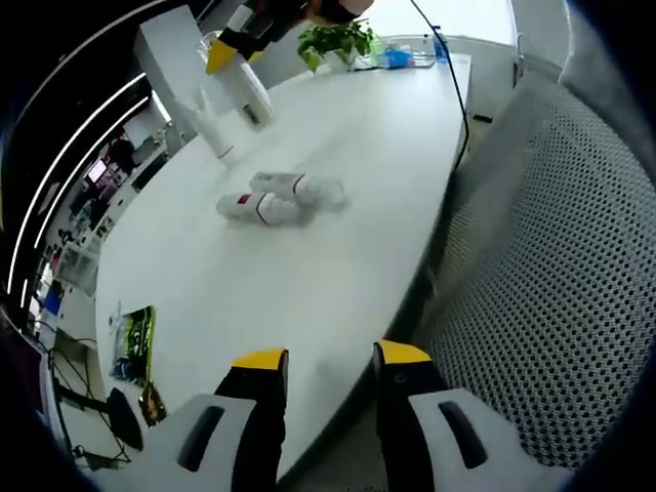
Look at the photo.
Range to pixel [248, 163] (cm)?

Roughly 35.7 centimeters

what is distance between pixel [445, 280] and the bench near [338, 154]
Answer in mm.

Roughly 217 millimeters

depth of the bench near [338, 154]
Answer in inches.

Roughly 11.0 inches

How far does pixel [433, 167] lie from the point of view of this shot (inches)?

Roughly 8.4 inches

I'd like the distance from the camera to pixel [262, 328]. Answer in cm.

Roughly 16.0 centimeters

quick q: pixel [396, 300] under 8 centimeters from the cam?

No

